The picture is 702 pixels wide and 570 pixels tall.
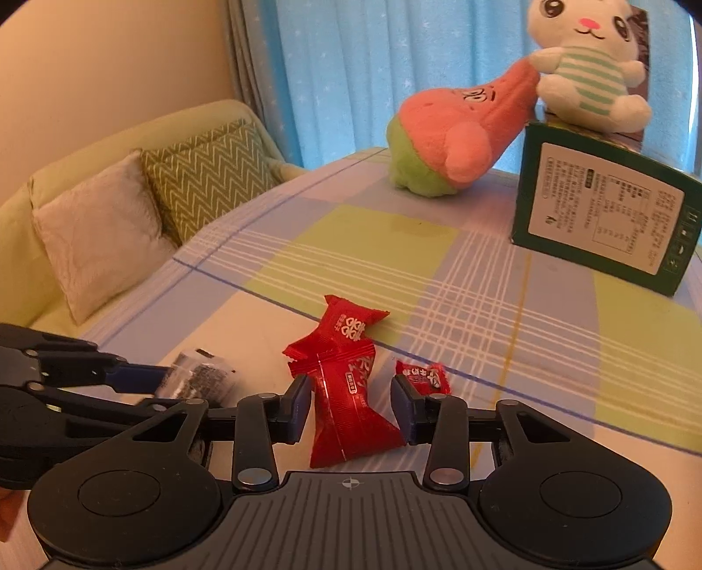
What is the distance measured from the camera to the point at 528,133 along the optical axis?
0.23m

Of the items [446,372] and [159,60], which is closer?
[446,372]

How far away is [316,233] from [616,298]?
0.30 m

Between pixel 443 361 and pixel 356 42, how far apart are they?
894mm

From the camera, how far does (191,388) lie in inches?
6.81

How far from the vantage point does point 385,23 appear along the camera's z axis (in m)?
0.58

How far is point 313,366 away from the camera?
0.558ft

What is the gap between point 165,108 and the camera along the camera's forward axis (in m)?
1.00

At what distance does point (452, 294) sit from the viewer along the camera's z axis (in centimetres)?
24.8

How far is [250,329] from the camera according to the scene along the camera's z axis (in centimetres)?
24.1

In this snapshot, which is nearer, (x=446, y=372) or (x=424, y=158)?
(x=446, y=372)

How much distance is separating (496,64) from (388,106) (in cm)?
32.1

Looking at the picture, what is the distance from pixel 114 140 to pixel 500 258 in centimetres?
123.1

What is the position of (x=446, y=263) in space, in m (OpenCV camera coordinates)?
(0.085, -0.035, 0.279)

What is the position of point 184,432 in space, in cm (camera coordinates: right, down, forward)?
(-4.0, 3.1, 6.8)

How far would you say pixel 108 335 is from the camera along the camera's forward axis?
249 millimetres

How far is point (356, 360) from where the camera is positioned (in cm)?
17.1

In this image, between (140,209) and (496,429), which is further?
(140,209)

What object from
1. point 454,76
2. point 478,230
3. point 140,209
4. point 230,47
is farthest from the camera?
point 230,47

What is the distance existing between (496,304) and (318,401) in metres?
0.16

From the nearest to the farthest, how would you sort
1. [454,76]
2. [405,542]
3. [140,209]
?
[405,542] → [454,76] → [140,209]

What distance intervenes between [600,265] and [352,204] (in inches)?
11.28

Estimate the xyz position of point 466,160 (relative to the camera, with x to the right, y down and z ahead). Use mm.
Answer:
(117, -142, 291)
